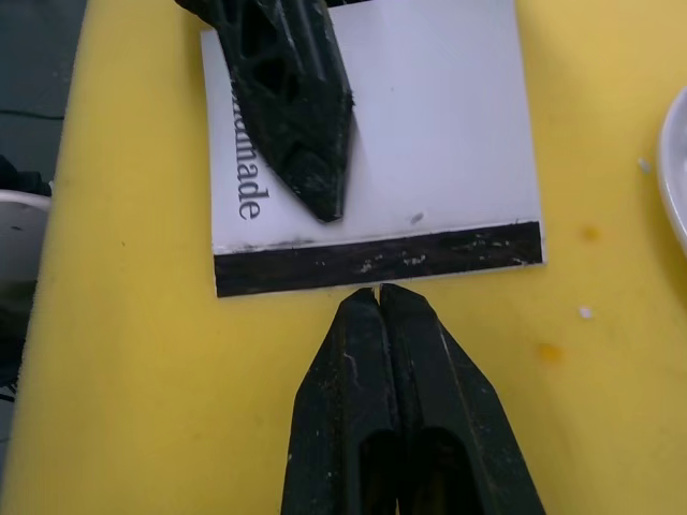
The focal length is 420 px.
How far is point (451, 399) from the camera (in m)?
0.062
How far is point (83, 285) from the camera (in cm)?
11.0
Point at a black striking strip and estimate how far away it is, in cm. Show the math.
Position in the image: (505, 246)
Edges: (216, 277), (540, 242)
Size in the image = sqrt((540 - 216)^2 + (277 - 242)^2) = 326 px
Actual size: about 8.5 cm
Distance = focal length * actual size / size in the image = 420 * 8.5 / 326 = 11.0 cm
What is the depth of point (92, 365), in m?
0.103
